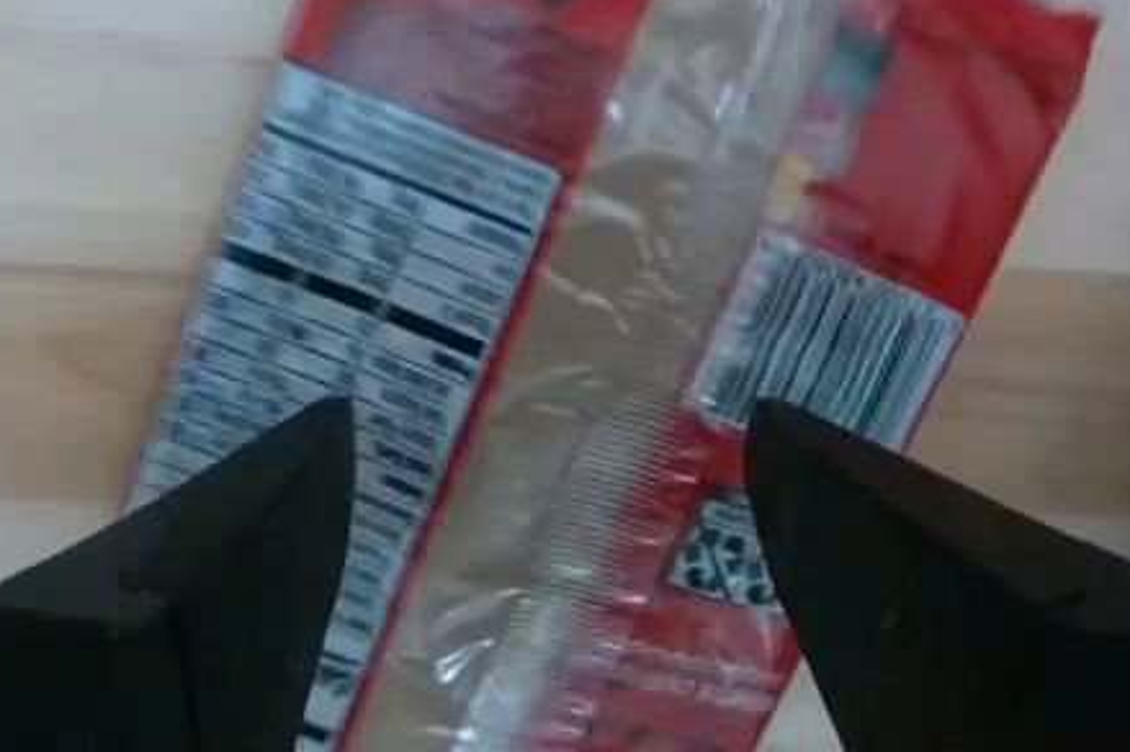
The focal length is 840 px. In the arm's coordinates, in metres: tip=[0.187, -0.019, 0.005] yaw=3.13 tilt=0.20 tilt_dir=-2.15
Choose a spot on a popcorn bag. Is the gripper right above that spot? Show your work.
Popcorn bag: at (603, 235)
Spot straight below the gripper: (545, 423)
Offset right in the picture ~ 0.008 m
Offset up in the picture ~ 0.025 m
Picture right, in the arm's axes = (cos(yaw), sin(yaw)) = (cos(3.13), sin(3.13)) = (-1.000, 0.012)
Picture up, in the arm's axes = (-sin(yaw), cos(yaw)) = (-0.012, -1.000)
Move = offset right * picture right + offset up * picture up = 0.008 * (-1.000, 0.012) + 0.025 * (-0.012, -1.000) = (-0.008, -0.025) m
Goal = tip + move = (0.187, -0.019) + (-0.008, -0.025) = (0.179, -0.044) m
Distance to move = sqrt((-0.008)**2 + (-0.025)**2) = 0.026 m
Lined up (within 0.02 m)? 0.026 >= 0.02, so no
